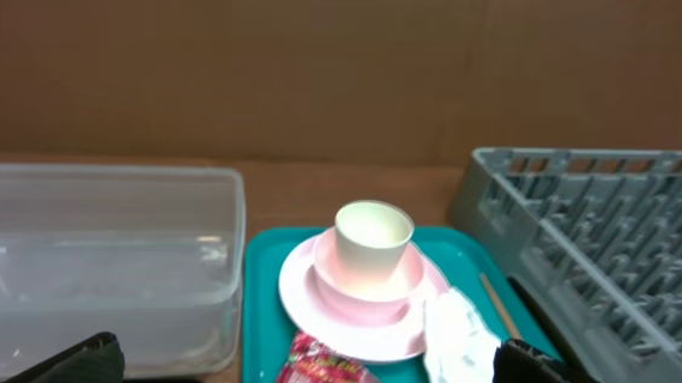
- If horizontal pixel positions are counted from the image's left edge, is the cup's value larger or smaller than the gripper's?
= larger
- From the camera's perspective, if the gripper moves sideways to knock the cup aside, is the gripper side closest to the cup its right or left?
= right
